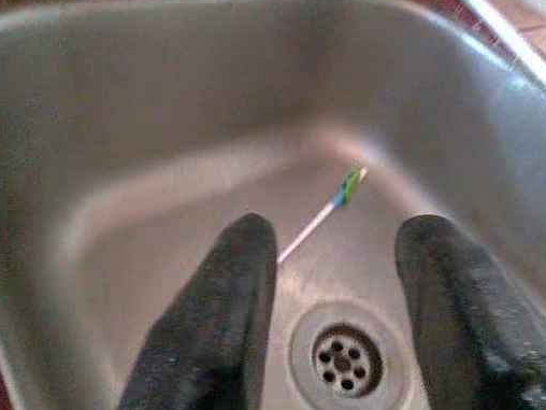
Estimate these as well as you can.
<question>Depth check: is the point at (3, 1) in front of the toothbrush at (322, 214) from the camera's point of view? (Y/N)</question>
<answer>Y</answer>
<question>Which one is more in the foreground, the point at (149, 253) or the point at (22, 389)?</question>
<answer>the point at (22, 389)</answer>
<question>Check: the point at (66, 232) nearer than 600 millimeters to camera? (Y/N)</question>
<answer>Y</answer>
